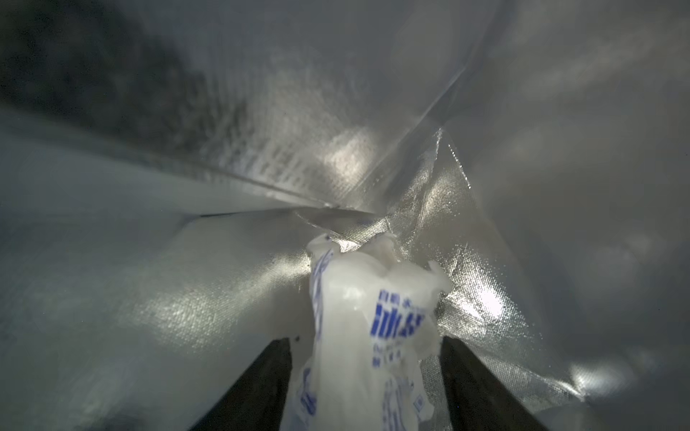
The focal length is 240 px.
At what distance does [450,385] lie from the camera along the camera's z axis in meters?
0.085

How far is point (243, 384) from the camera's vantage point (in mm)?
68

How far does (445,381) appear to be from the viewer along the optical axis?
92 mm

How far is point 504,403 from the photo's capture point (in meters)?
0.063

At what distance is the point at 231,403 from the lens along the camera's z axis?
0.202ft
